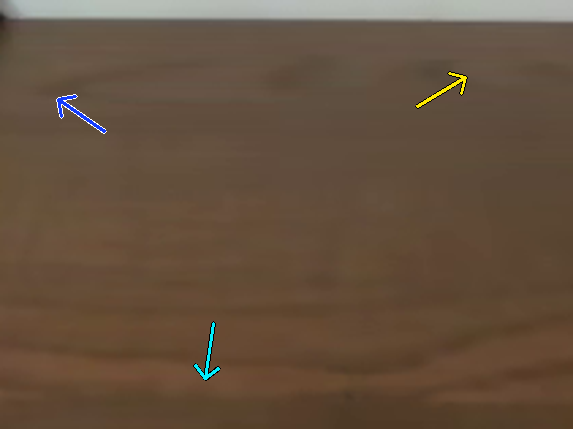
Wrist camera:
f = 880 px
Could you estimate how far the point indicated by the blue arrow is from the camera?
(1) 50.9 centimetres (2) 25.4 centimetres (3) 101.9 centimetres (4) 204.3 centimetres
1

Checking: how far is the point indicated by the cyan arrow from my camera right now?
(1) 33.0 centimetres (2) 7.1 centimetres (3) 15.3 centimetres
1

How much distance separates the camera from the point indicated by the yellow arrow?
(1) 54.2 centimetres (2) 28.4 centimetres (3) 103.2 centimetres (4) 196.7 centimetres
1

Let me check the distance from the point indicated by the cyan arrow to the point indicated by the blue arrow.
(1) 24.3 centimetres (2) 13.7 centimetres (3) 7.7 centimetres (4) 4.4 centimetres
1

